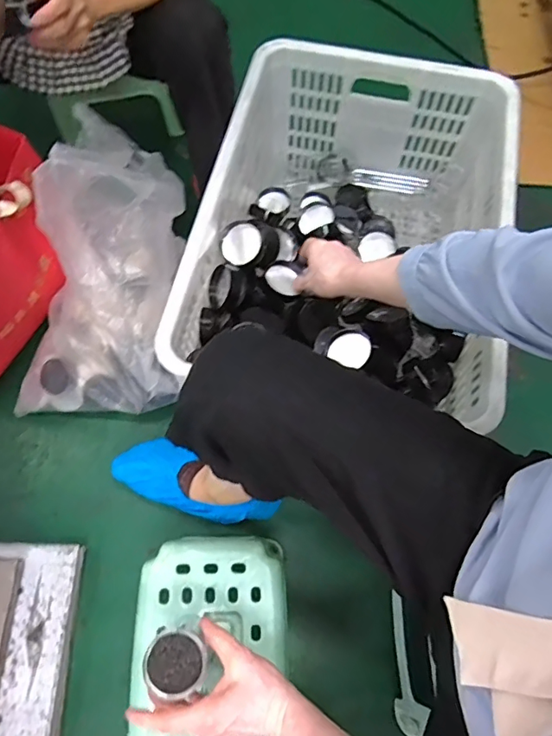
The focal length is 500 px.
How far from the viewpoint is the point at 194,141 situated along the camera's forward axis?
2.632 feet

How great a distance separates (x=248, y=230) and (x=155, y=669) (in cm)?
55.0

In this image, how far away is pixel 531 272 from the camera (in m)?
0.378

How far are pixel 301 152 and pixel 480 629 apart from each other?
33.83 inches

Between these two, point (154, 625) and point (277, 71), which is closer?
point (154, 625)

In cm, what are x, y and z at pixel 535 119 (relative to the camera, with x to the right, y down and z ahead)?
(60.5, -57.9, 117.0)

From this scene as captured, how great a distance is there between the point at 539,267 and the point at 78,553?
2.408 feet

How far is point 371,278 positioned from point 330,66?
1.433ft

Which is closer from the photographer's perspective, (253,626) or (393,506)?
(393,506)

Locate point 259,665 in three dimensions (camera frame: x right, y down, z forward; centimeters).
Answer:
(-1.7, 30.0, 50.6)

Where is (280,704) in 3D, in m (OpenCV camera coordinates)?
(0.005, 0.324, 0.483)

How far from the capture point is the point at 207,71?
2.336 feet

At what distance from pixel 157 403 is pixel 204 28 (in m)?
0.553

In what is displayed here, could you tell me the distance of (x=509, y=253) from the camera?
1.306 ft

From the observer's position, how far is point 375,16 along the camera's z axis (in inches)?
49.90

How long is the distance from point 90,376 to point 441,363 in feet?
1.817

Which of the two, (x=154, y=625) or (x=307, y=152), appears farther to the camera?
(x=307, y=152)

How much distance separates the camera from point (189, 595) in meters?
0.641

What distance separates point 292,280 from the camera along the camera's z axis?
0.753m

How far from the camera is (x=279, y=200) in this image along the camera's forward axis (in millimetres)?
929

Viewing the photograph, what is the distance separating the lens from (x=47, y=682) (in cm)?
70.6

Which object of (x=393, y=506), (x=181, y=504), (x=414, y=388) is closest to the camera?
(x=393, y=506)

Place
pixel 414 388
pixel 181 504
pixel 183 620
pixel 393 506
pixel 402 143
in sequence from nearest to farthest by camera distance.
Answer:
pixel 393 506
pixel 183 620
pixel 414 388
pixel 181 504
pixel 402 143
